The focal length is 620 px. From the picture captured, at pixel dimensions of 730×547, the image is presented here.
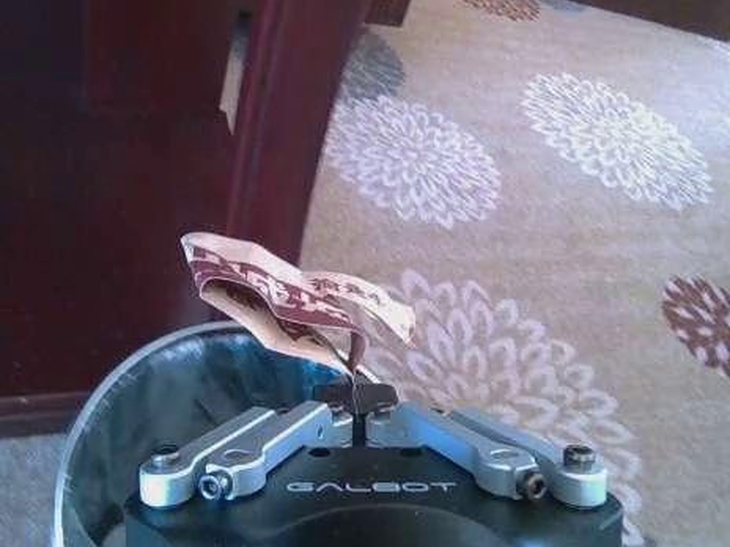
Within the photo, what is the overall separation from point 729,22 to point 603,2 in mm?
448

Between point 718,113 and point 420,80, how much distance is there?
32.03 inches

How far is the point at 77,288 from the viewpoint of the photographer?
62.9cm

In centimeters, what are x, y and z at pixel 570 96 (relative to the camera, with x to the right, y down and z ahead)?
(44.1, -38.3, 134.6)

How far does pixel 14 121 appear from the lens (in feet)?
2.386

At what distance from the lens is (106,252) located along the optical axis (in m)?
0.666

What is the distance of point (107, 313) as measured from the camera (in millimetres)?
624

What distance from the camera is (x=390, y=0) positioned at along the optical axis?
1133 millimetres

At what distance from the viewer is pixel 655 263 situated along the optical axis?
3.453ft

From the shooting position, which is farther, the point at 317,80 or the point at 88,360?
the point at 88,360

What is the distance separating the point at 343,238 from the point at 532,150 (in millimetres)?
485

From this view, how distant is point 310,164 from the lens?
0.472 m

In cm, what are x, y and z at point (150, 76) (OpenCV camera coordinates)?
(-27.1, -24.9, 74.9)

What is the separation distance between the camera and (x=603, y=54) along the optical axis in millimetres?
1549

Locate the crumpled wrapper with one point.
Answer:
(291, 297)

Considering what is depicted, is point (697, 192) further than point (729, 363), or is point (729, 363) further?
point (697, 192)

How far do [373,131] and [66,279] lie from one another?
579 millimetres

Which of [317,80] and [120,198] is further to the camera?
[120,198]
